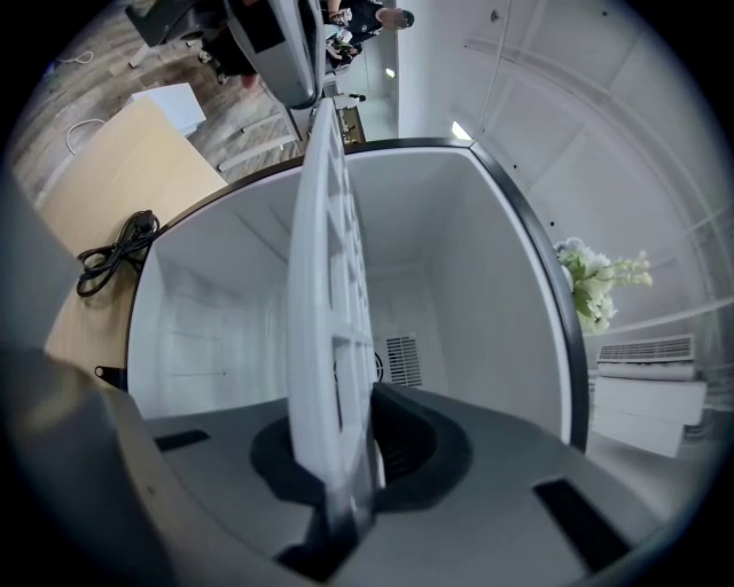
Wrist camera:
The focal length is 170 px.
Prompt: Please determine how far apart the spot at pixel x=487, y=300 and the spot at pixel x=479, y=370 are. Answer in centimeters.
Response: ~7 centimeters

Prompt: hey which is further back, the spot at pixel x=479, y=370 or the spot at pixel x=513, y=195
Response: The spot at pixel x=479, y=370

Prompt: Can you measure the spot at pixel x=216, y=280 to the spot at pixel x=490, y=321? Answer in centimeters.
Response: ~40 centimeters

